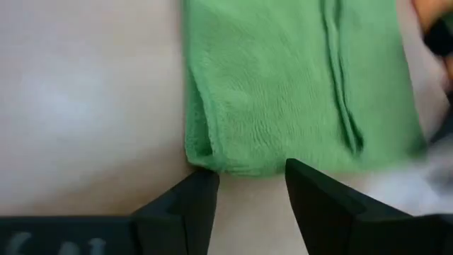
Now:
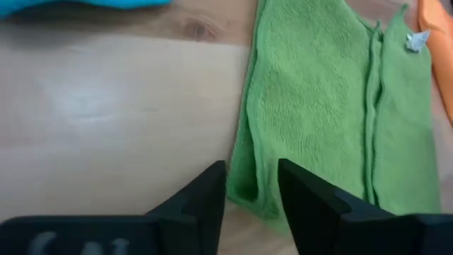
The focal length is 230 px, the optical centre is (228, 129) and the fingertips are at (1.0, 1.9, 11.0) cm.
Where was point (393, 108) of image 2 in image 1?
[356, 23]
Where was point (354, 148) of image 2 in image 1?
[321, 76]
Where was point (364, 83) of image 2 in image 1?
[320, 1]
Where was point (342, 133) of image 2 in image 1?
[306, 63]
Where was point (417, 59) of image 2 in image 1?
out of view
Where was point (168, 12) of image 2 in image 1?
out of view
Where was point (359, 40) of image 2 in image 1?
out of view
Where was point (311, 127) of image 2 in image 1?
[269, 66]
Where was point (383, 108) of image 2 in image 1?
[345, 25]
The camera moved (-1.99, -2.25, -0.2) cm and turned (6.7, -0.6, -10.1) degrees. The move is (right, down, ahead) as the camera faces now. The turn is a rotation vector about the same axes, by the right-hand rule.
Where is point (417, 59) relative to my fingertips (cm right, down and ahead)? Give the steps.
Match in image 1: out of view, so can't triangulate
Depth ≈ 24.1 cm
Right of the camera ≈ 20.0 cm
Down from the camera ≈ -7.5 cm
Offset = (right, down, depth) - fingertips = (20.0, -7.5, 24.1) - (1.0, 1.9, 11.0) = (19.0, -9.4, 13.1) cm
If I closed now, would that point be between the fingertips? no
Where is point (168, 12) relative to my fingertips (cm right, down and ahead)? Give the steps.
Match in image 1: out of view, so can't triangulate
Depth ≈ 11.6 cm
Right of the camera = (x - centre x) · depth / focal length = (168 - 228) · 11.6 / 230 = -3.0 cm
Down from the camera = (y - centre y) · depth / focal length = (12 - 129) · 11.6 / 230 = -5.9 cm
Offset = (right, down, depth) - fingertips = (-3.0, -5.9, 11.6) - (1.0, 1.9, 11.0) = (-4.0, -7.8, 0.6) cm
If I closed now, would that point be between the fingertips? no
